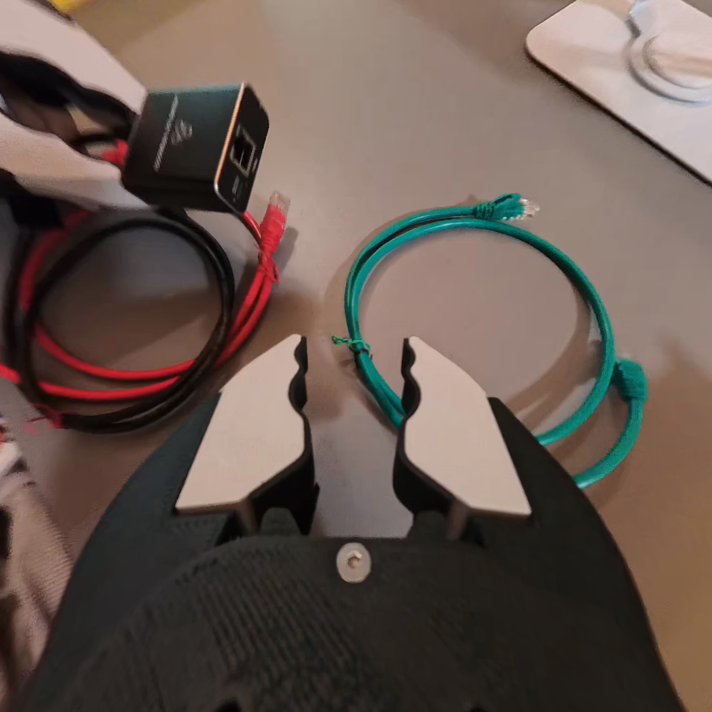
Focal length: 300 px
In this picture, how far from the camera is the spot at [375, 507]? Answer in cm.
16.7 centimeters
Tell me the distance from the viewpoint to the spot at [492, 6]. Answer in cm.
29.0 centimeters
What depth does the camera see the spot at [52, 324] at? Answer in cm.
19.1 centimeters
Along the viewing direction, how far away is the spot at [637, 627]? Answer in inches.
1.9 inches
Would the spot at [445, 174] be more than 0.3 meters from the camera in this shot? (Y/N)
N
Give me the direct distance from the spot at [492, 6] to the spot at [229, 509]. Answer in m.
0.463 meters
